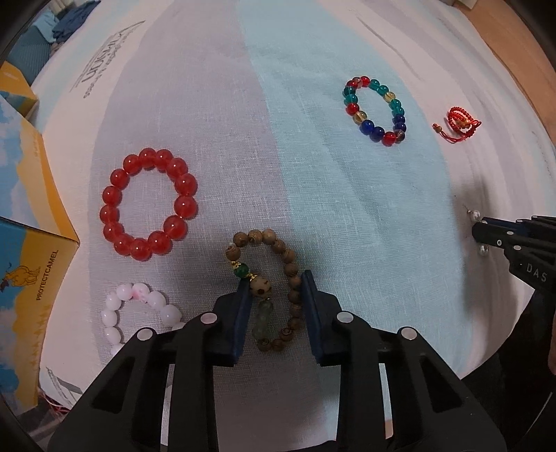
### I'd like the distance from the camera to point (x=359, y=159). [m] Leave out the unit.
0.131

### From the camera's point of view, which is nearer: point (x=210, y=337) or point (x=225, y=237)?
point (x=210, y=337)

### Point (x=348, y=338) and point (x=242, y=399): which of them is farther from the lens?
point (x=242, y=399)

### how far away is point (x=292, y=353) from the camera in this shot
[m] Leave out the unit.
0.106

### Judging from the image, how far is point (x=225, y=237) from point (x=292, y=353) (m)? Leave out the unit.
0.076

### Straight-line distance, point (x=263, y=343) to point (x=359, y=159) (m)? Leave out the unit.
0.129

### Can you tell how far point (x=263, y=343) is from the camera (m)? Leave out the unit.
0.106

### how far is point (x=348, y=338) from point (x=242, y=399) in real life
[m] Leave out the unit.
0.084

